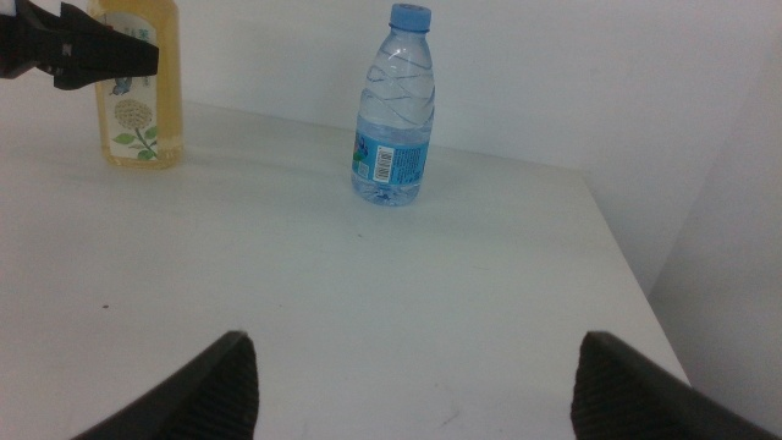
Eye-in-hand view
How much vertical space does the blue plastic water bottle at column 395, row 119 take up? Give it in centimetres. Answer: 16.0
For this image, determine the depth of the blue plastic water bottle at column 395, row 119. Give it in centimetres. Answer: 45.2
